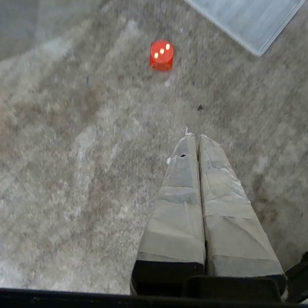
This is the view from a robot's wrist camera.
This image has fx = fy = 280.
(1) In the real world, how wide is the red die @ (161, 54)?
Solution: Roughly 47 mm
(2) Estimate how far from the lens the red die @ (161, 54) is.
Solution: Roughly 553 mm
